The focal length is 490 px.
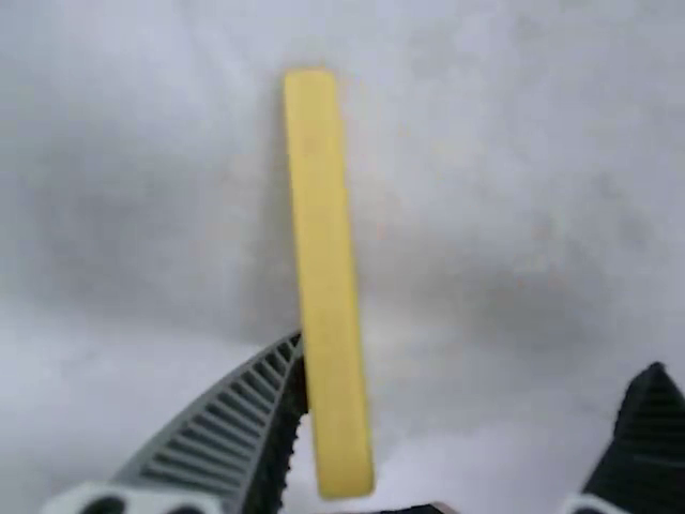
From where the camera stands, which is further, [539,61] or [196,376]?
[196,376]

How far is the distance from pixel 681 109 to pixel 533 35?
2.9 cm

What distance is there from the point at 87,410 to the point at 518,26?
147mm

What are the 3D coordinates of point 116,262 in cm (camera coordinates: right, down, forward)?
(-4.7, 0.3, 10.7)

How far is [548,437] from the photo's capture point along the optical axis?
14.9cm

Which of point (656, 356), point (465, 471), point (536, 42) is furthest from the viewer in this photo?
point (465, 471)

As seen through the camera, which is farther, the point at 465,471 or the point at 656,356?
the point at 465,471

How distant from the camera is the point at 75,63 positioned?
3.14 inches

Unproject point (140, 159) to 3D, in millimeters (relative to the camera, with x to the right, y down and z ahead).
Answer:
(-35, -17, 90)

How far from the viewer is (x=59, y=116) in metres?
0.086

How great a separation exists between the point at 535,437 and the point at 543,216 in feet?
0.279

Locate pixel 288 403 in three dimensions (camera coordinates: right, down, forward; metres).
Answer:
(-0.009, 0.032, 0.104)

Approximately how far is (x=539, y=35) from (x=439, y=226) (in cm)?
3.8

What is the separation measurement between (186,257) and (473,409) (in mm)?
92

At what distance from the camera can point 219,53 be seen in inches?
3.05

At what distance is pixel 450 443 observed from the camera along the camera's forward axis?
0.153m

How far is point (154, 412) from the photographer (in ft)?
0.471

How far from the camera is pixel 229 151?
8.8 centimetres

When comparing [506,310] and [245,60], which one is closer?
[245,60]

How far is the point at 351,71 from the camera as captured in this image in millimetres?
79

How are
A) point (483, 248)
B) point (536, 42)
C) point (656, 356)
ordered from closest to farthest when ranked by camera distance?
point (536, 42) < point (483, 248) < point (656, 356)

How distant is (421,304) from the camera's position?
0.114 m

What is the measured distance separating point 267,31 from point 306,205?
3.0 centimetres
